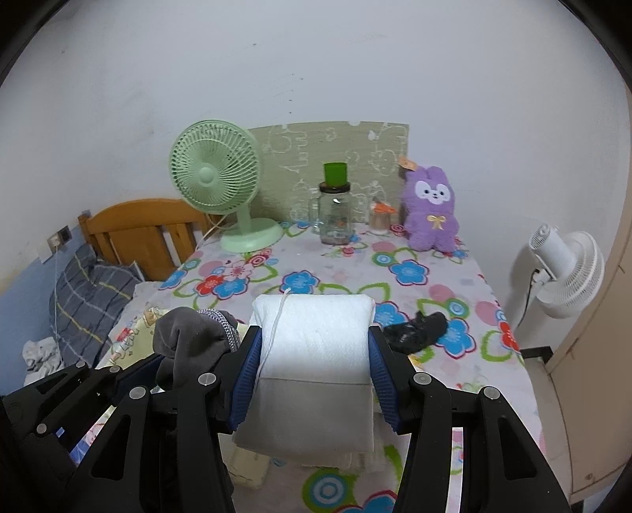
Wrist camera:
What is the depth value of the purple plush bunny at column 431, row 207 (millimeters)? 500 mm.
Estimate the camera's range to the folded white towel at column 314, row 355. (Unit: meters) 0.106 m.
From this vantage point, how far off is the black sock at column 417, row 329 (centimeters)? 30.3 cm.
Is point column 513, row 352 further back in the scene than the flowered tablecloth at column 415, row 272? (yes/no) No.
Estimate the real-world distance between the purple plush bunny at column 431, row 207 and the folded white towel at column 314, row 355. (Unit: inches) 20.1 in.
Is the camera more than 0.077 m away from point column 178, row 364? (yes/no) Yes.
